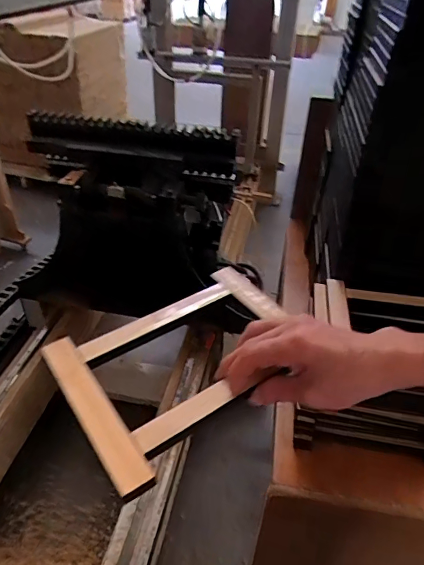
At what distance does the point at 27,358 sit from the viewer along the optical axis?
165.8 cm

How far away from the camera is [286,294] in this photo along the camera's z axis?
1.263 meters

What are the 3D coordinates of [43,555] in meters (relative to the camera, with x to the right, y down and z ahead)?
(-0.556, 0.902, 1.416)

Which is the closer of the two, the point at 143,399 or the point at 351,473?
the point at 351,473

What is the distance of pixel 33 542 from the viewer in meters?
1.441

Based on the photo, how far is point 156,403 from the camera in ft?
6.017

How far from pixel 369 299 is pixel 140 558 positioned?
0.917m

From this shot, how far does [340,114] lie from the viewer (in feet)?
3.149

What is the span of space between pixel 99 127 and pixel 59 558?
1464mm

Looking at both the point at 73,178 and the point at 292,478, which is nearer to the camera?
the point at 292,478

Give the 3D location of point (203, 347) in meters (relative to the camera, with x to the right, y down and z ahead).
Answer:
(-0.034, 0.264, 1.728)

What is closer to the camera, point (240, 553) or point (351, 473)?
point (351, 473)

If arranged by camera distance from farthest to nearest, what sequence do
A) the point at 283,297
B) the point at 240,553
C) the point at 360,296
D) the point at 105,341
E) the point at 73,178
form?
the point at 73,178 → the point at 240,553 → the point at 283,297 → the point at 360,296 → the point at 105,341

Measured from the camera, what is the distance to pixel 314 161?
1.219 m

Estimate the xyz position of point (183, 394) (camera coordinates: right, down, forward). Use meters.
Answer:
(-0.098, 0.391, 1.492)

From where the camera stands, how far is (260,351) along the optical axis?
1.182ft

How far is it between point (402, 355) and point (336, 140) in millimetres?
706

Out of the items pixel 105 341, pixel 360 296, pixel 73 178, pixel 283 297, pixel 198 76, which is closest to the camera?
pixel 105 341

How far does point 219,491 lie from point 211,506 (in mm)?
57

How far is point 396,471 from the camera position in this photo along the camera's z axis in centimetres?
67.8

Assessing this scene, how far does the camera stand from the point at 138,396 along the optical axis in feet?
6.078

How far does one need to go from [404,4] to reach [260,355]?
46.3 cm

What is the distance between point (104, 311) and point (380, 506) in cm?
140.1
